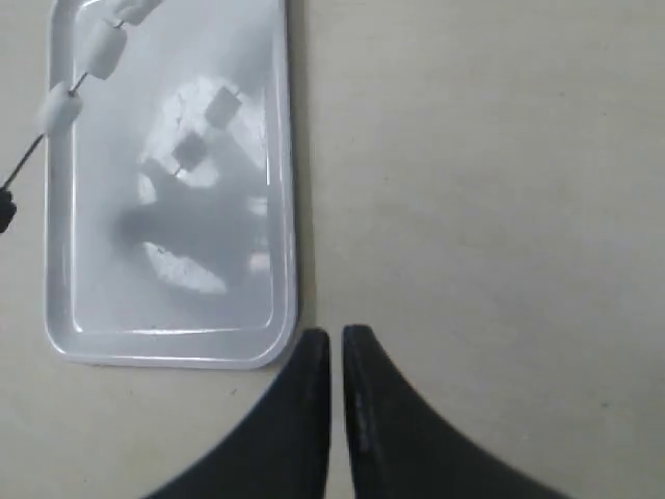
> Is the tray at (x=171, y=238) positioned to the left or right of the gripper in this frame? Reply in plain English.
Relative to the end effector, the tray at (x=171, y=238) falls on the left.
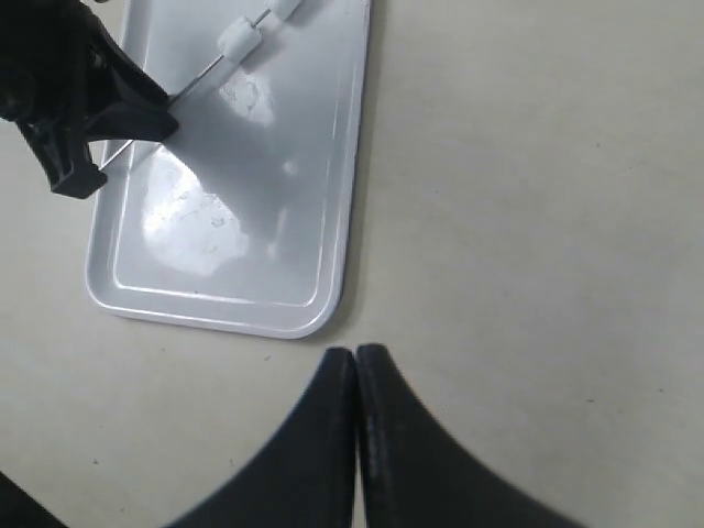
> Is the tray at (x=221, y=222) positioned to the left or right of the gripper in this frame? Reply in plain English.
Relative to the end effector, the tray at (x=221, y=222) falls on the left.
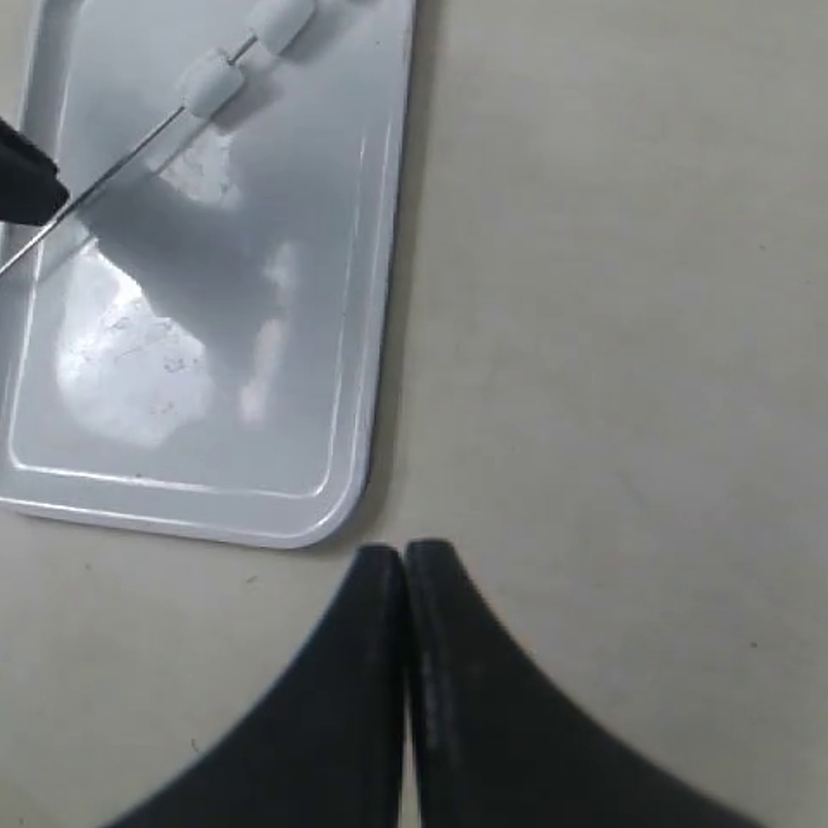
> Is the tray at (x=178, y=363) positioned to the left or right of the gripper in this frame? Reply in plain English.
Relative to the end effector, the tray at (x=178, y=363) falls on the left.
